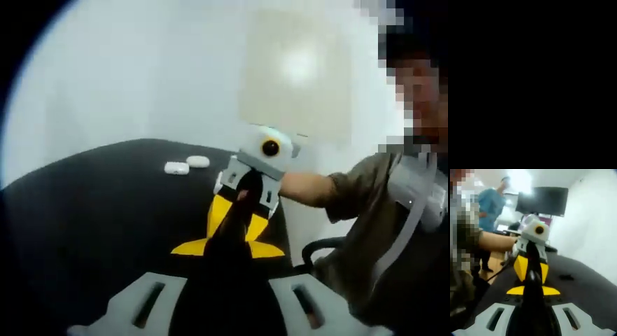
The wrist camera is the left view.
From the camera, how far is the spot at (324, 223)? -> 72.5 cm
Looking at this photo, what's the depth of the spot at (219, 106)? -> 67.4 cm
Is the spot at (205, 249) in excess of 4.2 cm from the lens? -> yes
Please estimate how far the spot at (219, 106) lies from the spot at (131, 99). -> 46.5 cm
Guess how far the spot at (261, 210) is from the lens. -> 17.4 cm
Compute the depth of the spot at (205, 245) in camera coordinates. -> 9.9 cm
